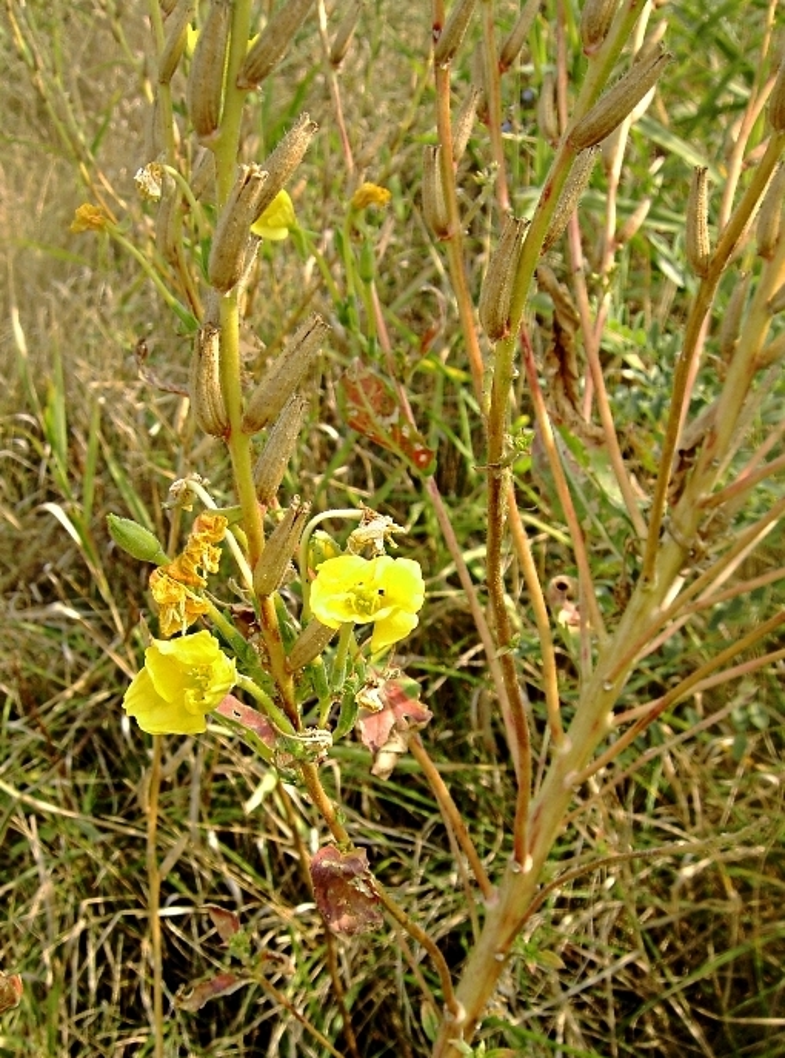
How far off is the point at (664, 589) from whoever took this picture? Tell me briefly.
About 54.2cm from the camera.
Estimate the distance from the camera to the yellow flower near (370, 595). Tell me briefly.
Maybe 40.2cm.
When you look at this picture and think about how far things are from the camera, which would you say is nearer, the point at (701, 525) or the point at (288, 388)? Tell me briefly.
Going with the point at (288, 388).
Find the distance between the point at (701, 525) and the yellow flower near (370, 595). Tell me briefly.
They're about 18.7cm apart.
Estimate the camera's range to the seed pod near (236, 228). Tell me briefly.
The depth is 36.0cm.
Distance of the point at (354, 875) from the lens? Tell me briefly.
Somewhere near 43.9cm.
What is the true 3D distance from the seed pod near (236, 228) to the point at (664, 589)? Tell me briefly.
Estimated: 23.5cm.
